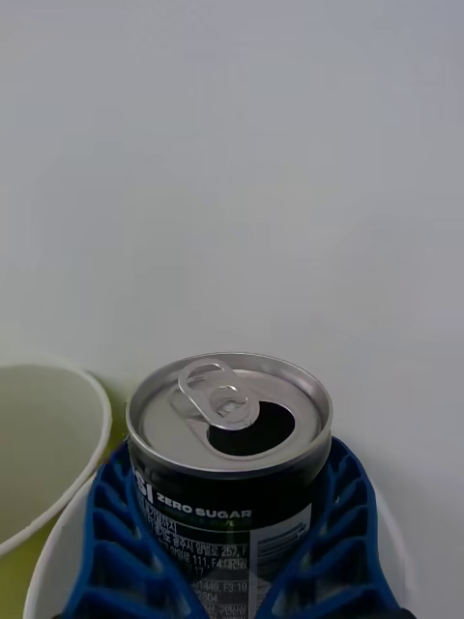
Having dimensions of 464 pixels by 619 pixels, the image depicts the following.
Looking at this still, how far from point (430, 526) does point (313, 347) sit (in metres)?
0.17

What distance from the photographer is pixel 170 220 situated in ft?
0.87

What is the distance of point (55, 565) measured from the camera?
21.3 cm

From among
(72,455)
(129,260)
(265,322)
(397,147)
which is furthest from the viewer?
(72,455)

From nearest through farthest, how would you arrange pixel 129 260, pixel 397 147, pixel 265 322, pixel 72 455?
pixel 397 147
pixel 265 322
pixel 129 260
pixel 72 455

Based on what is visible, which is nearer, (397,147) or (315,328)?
(397,147)

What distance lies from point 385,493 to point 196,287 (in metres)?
0.21

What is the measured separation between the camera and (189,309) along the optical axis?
277mm

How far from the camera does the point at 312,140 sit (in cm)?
21.9

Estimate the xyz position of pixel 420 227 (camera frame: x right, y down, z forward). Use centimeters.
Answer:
(10.9, -4.8, 21.3)

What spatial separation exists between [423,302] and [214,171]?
0.496 ft

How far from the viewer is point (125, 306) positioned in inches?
11.73

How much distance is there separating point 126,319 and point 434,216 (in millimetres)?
225

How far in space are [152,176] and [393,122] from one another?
15.2 centimetres

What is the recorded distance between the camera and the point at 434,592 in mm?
317

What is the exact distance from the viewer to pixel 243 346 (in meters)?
0.27

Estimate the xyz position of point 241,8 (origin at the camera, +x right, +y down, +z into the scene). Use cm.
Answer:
(0.7, -17.0, 21.0)

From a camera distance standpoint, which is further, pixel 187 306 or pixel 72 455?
pixel 72 455

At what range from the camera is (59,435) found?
14.59 inches

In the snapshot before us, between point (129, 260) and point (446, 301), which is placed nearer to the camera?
point (446, 301)

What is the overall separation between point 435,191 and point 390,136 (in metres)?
0.04

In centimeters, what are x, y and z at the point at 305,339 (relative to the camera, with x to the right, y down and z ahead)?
(5.2, 1.8, 25.2)

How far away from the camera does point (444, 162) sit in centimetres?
20.1
